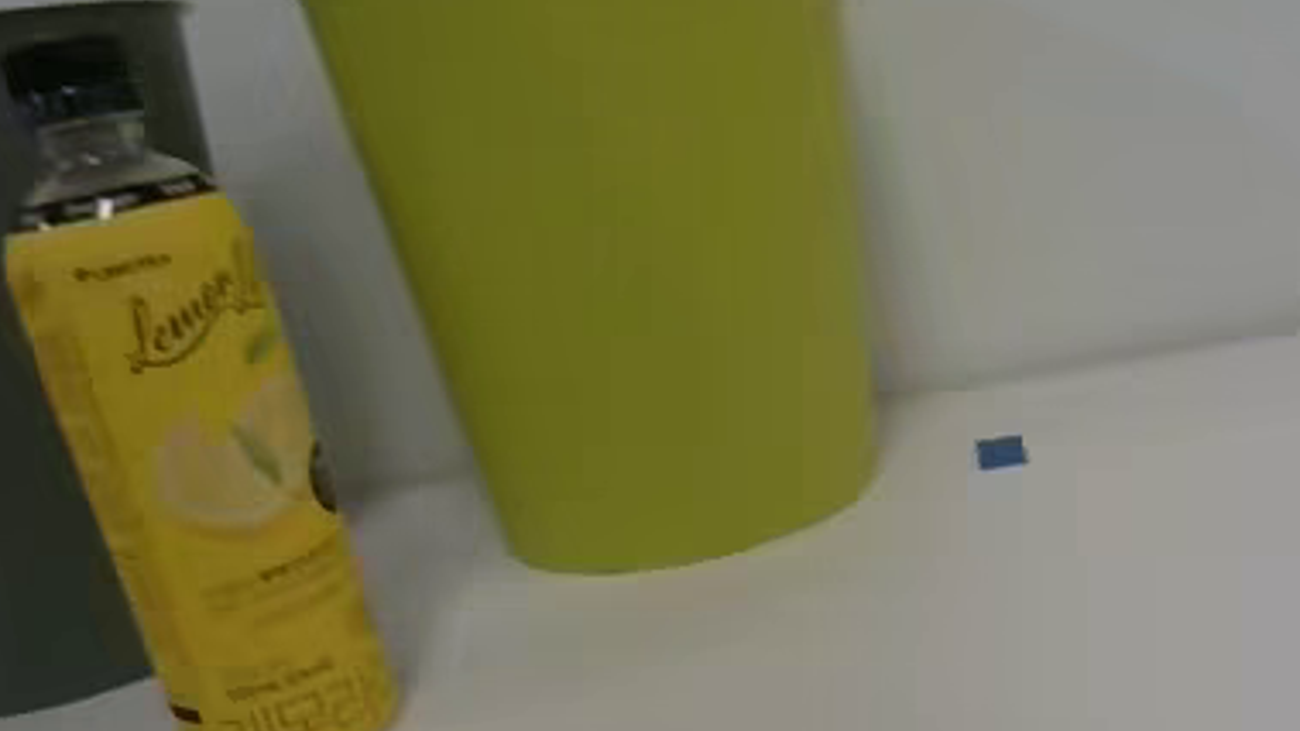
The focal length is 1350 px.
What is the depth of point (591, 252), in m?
0.45
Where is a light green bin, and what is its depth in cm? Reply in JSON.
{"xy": [625, 197], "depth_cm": 43.8}
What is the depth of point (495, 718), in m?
0.40
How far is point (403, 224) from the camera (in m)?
0.47
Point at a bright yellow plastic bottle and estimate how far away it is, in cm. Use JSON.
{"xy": [207, 485], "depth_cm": 35.6}
